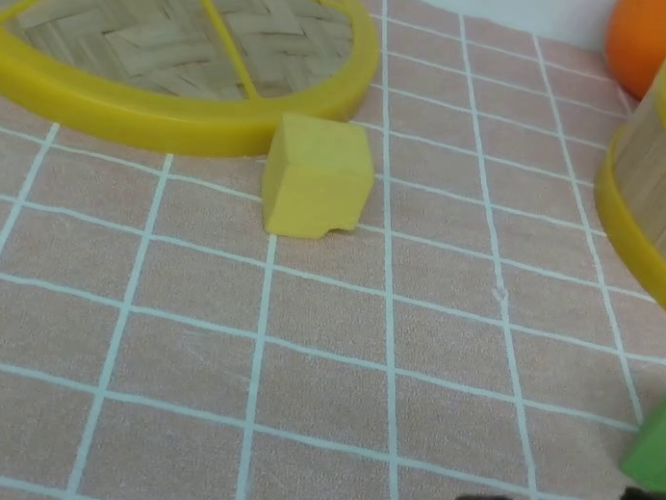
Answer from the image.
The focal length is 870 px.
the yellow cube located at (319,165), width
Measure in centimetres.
4.2 centimetres
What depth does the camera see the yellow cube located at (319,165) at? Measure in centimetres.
32.4 centimetres
